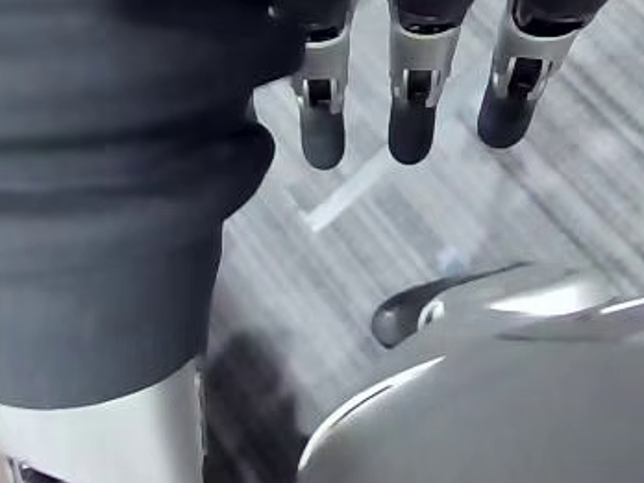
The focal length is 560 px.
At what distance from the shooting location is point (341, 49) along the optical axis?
163mm

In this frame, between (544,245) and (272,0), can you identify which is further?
(544,245)

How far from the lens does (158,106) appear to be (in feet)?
0.177

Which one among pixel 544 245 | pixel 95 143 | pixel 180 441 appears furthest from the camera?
pixel 544 245

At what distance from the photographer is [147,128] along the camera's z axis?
5.5 cm

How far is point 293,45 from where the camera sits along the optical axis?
0.069 metres

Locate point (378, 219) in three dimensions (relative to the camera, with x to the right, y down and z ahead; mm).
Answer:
(68, -26, 680)

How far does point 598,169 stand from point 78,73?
2.188 ft

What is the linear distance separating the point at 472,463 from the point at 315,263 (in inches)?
21.75

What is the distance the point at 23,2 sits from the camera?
46 millimetres

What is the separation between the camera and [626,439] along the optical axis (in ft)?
0.434

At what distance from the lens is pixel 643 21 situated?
0.646 meters

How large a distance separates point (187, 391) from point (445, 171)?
0.624 meters

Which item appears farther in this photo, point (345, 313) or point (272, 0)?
point (345, 313)

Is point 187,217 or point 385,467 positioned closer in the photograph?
point 187,217

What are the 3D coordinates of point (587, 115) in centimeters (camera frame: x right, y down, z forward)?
(29.9, -14.1, 64.0)

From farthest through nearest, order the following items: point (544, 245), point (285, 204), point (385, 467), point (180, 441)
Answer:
1. point (285, 204)
2. point (544, 245)
3. point (385, 467)
4. point (180, 441)

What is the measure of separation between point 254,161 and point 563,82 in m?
0.673

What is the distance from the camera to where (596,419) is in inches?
5.59

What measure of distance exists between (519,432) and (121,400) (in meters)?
0.116

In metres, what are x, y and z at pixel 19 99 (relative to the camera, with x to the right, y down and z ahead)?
(-0.025, -0.012, 0.048)

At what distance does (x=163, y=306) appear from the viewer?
65 mm

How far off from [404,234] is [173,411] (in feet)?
1.990
